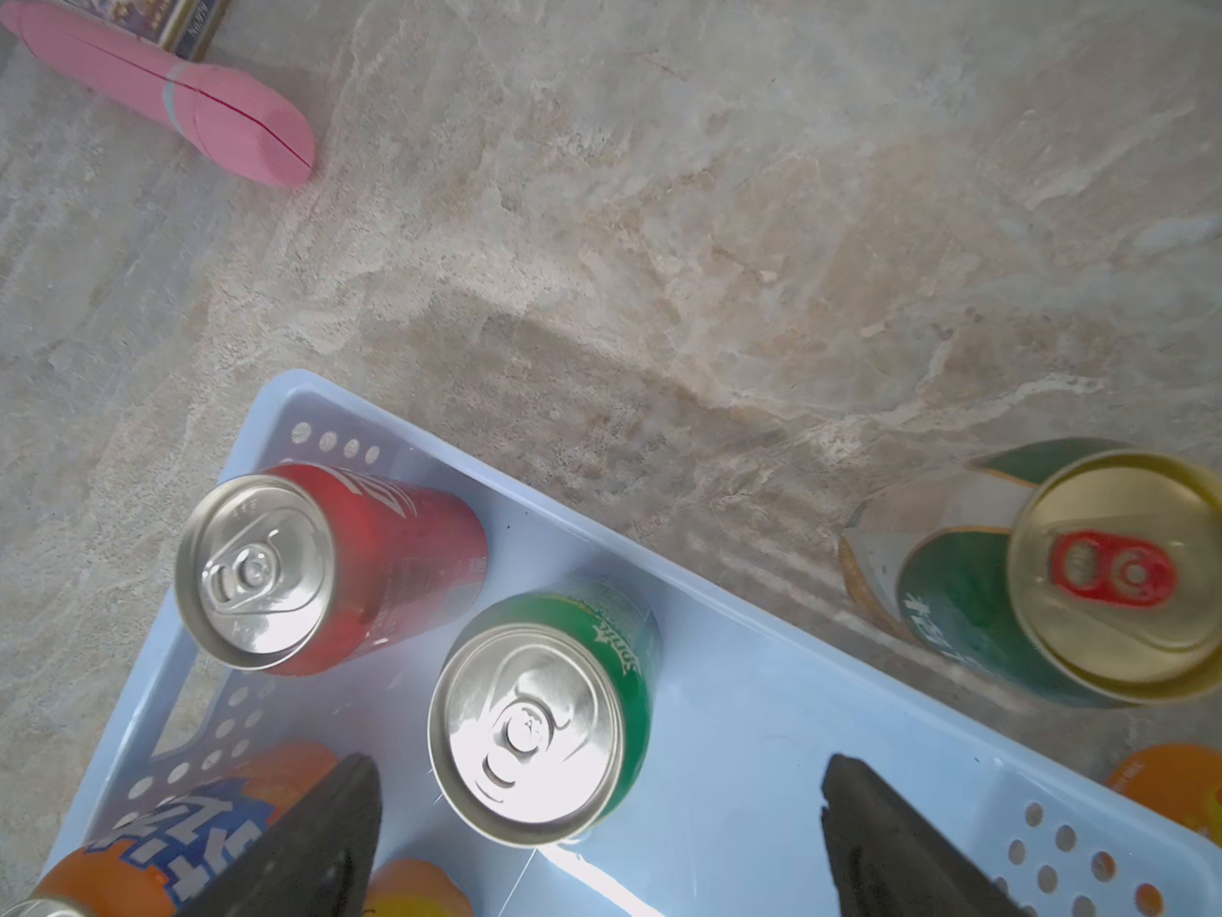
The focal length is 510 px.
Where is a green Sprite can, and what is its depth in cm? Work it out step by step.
Pixel: (542, 695)
Edge pixels: (434, 695), (650, 724)
Size in the image = √((650 − 434)² + (724 − 695)²) = 218 px
Physical size ≈ 6.2 cm
Distance from the camera = focal length × physical size / size in the image = 510 × 6.2 / 218 = 14.5 cm
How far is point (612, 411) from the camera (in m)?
0.262
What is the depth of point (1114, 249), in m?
0.229
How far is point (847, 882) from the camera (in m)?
0.086
